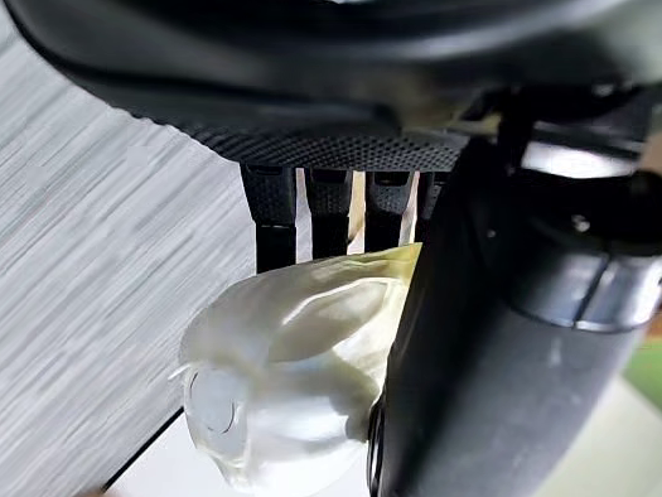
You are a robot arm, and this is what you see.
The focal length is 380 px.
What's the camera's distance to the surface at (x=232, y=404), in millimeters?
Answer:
99 millimeters
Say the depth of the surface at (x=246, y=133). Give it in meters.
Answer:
0.066 meters
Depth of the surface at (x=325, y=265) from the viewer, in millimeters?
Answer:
109 millimeters
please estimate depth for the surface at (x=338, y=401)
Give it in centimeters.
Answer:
9.5 centimeters
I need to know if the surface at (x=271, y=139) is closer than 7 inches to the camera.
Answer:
Yes
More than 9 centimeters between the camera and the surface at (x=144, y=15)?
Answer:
No
